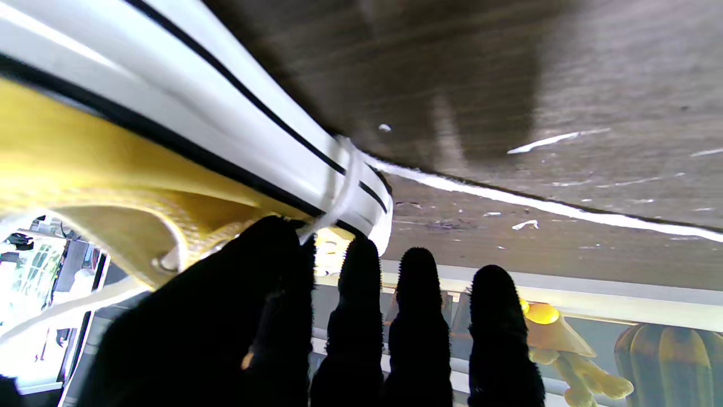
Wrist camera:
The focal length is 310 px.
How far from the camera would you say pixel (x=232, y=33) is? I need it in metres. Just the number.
0.082
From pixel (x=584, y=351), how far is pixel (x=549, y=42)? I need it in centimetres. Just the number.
46.2
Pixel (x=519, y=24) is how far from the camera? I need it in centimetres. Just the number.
6.5
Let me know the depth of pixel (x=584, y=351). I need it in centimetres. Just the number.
39.2
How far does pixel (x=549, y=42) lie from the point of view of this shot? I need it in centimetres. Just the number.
6.9
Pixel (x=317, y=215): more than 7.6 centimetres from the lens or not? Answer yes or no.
yes
